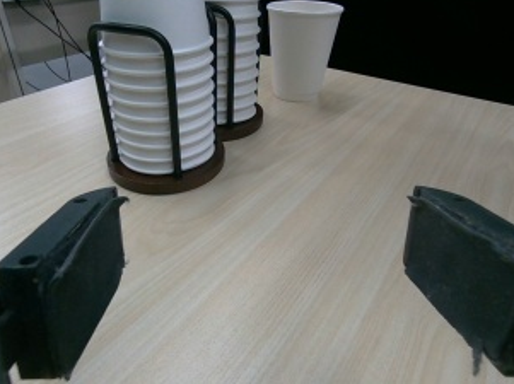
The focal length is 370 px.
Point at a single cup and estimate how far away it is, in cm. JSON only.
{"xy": [304, 46], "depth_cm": 41.7}
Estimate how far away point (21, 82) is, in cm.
139.0
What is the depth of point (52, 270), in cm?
6.6
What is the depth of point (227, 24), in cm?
30.8
